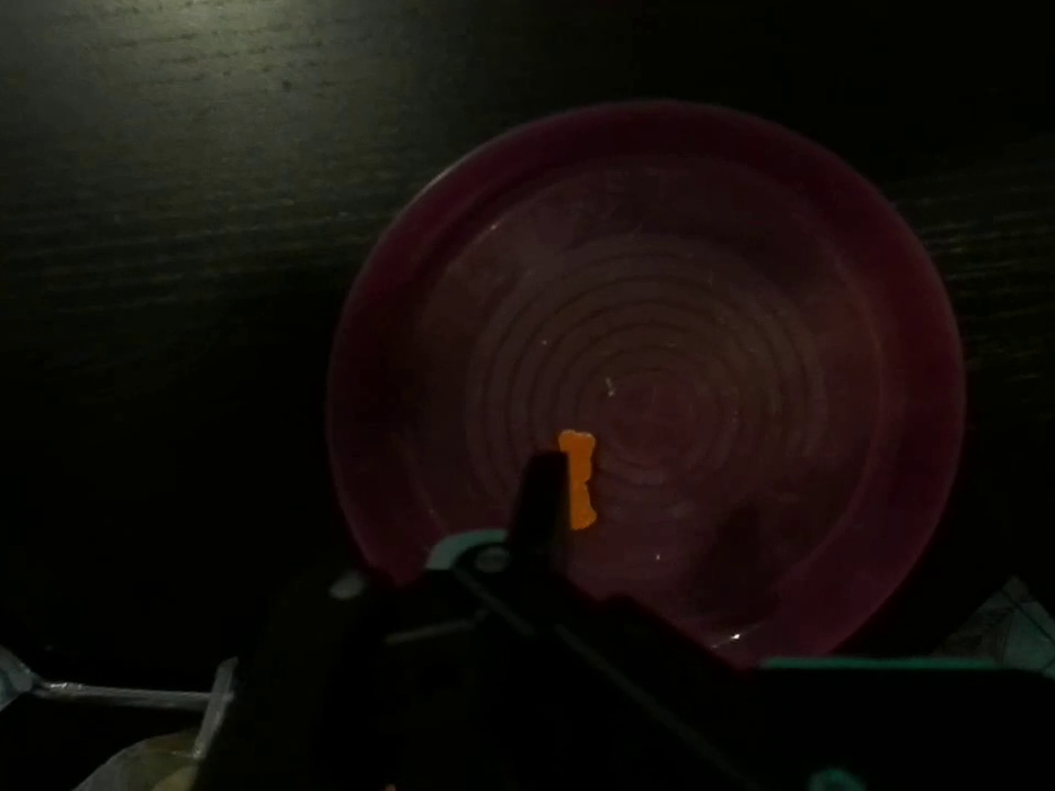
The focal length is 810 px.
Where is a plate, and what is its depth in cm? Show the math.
Location: (914, 329)
Edge pixels: (349, 294), (961, 440)
Size in the image = √((961 − 349)² + (440 − 294)²) = 629 px
Actual size ≈ 18.0 cm
Depth = focal length × actual size / size in the image = 810 × 18.0 / 629 = 23.2 cm
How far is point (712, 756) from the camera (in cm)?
7.2
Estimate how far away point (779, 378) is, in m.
0.25
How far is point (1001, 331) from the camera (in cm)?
25.3
